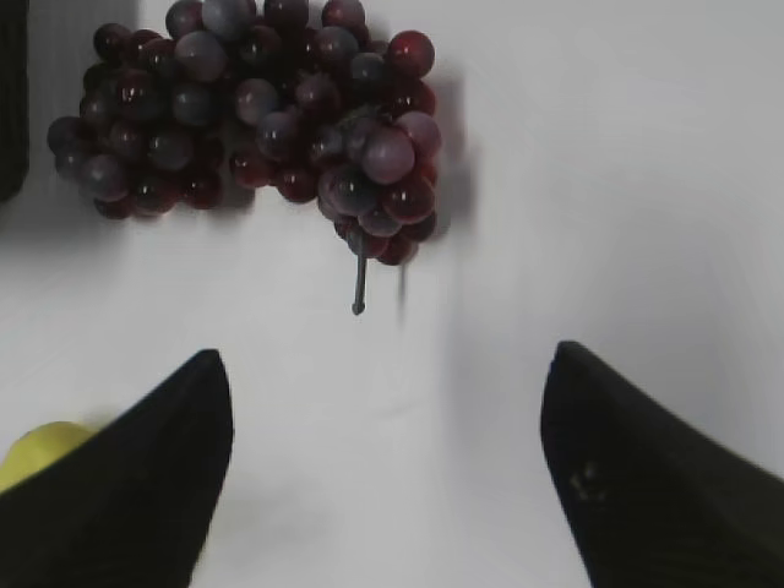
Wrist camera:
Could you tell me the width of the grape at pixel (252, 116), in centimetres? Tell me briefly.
To grasp the grape at pixel (252, 116), the gripper must open about 1.7 cm.

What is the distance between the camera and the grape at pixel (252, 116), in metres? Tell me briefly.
The grape at pixel (252, 116) has a depth from the camera of 0.229 m.

